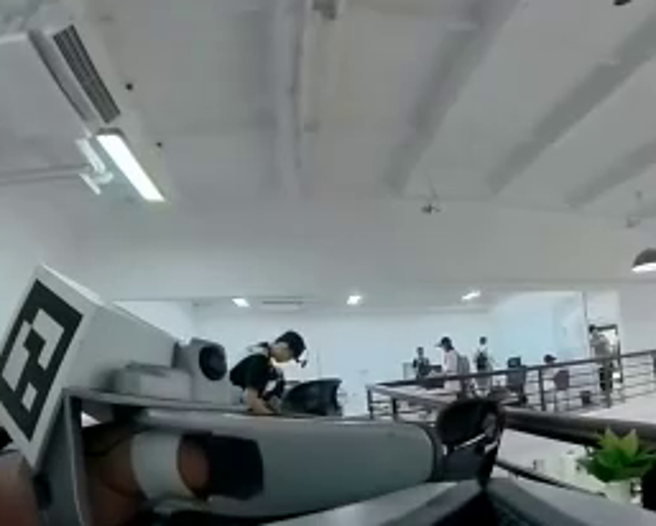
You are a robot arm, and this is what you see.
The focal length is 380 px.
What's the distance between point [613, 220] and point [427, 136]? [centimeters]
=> 385.9
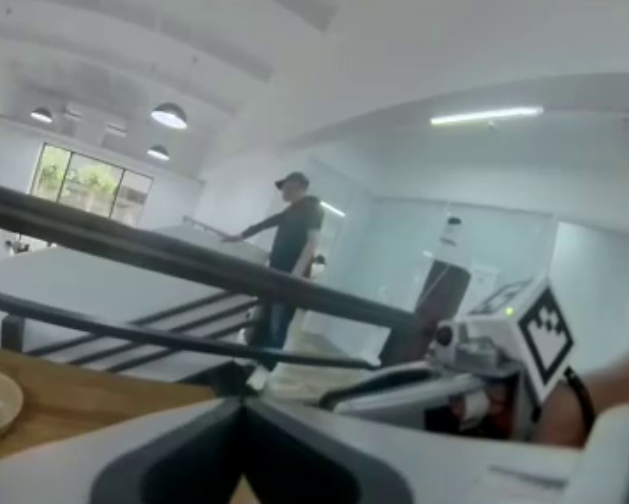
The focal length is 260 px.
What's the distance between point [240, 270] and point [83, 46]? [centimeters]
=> 602.9
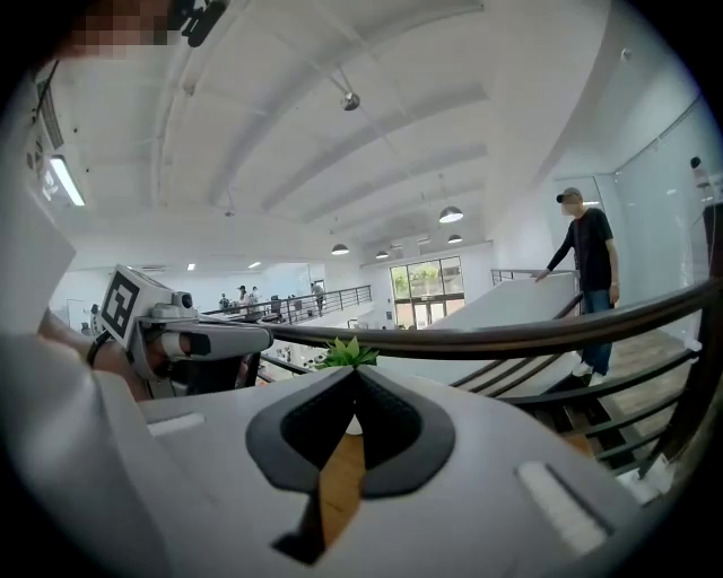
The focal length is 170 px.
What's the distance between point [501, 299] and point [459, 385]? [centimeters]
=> 109.9
